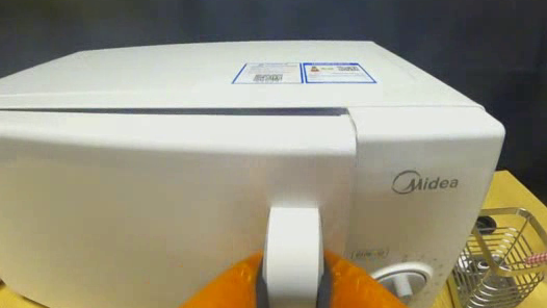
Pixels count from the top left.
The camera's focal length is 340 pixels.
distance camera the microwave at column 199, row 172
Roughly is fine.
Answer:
13 centimetres
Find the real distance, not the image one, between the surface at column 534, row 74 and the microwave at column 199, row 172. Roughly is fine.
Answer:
66 centimetres
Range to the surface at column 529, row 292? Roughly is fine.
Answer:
22 centimetres
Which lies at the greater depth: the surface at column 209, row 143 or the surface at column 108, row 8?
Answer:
The surface at column 108, row 8
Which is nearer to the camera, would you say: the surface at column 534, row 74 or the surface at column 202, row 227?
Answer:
The surface at column 202, row 227
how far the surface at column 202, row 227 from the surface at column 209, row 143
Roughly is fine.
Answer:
5 centimetres
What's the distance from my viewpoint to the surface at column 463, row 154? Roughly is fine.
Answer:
12 centimetres
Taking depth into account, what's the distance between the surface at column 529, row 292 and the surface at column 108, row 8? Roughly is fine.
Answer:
75 centimetres
